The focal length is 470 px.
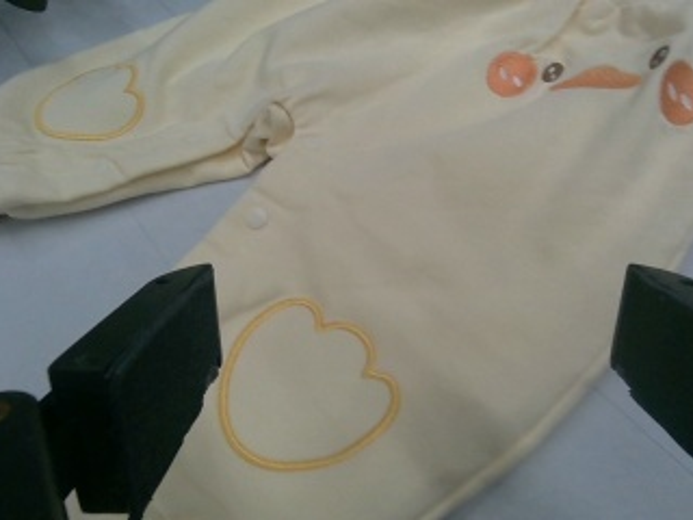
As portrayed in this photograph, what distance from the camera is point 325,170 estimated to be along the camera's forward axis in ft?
0.670

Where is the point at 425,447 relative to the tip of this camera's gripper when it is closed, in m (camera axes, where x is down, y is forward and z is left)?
(0.054, 0.038, -0.011)

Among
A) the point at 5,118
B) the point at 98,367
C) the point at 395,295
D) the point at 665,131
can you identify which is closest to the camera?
the point at 98,367

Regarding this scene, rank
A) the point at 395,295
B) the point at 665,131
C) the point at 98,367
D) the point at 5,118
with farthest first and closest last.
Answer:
the point at 5,118 > the point at 665,131 > the point at 395,295 > the point at 98,367

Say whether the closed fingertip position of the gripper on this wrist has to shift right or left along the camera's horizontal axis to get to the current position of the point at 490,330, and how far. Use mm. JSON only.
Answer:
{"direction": "right", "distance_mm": 38}

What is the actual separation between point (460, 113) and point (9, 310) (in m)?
0.220

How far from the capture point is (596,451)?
14.9 centimetres

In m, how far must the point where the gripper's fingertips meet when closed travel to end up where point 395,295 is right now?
0.065

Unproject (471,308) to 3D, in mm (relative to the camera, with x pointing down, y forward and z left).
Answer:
(18, 173, -47)

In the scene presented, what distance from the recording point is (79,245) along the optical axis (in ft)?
0.722

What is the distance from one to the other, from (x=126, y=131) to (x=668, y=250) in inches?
9.96

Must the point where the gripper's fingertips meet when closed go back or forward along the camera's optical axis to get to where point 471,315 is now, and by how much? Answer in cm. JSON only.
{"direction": "forward", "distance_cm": 6.1}

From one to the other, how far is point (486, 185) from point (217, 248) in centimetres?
11.3

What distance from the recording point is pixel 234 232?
0.191m

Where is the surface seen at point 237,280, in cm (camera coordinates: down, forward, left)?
(0.8, 18.2, 4.1)

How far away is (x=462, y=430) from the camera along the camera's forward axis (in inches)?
6.02

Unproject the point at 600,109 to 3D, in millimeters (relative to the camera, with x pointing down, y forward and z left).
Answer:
(-69, 209, -117)

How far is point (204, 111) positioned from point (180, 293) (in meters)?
0.184

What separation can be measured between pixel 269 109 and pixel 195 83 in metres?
0.060

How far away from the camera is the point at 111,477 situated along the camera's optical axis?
66 millimetres

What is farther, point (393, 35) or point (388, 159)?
point (393, 35)

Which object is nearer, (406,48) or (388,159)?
(388,159)

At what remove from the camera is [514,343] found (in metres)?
0.168

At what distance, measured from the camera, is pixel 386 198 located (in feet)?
0.642

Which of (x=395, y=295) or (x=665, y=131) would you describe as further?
(x=665, y=131)

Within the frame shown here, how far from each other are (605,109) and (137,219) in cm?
22.2

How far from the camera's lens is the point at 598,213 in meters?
0.188
